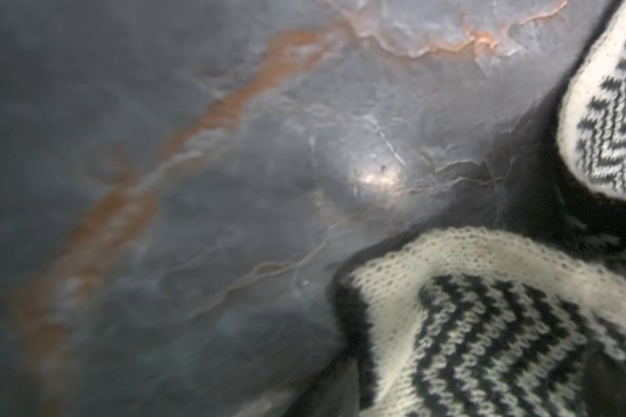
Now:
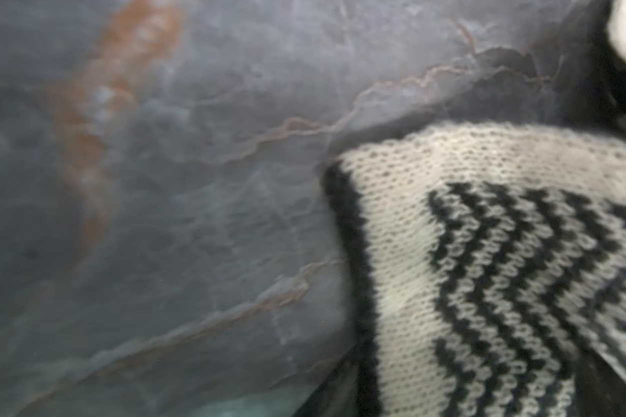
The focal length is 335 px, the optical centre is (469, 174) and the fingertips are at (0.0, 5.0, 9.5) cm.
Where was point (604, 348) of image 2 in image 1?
out of view
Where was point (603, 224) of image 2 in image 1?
[555, 314]
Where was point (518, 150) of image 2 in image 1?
[490, 249]
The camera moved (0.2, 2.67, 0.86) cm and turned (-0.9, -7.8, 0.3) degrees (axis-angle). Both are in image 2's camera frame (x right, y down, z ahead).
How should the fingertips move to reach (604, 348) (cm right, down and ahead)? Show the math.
Same point in image 1: out of view, so can't triangulate
Depth by eye ≈ 9.4 cm
Right of the camera ≈ 3.8 cm
Down from the camera ≈ 4.6 cm
From the fingertips = (right, down, depth) - fingertips = (3.8, 4.6, 9.4) - (0.0, 5.0, 9.5) = (3.8, -0.4, -0.1) cm
Between the fingers? maybe
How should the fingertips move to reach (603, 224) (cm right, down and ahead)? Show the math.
Same point in image 1: (555, 314)
Lens distortion: small, but non-square pixels can throw off triangulation
Depth by eye ≈ 7.7 cm
Right of the camera = (x - centre x) · depth / focal length = (603 - 469) · 7.7 / 335 = 3.1 cm
Down from the camera = (y - centre y) · depth / focal length = (224 - 174) · 7.7 / 335 = 1.1 cm
From the fingertips = (right, down, depth) - fingertips = (3.1, 1.1, 7.7) - (0.0, 5.0, 9.5) = (3.1, -3.9, -1.8) cm
Between the fingers? no
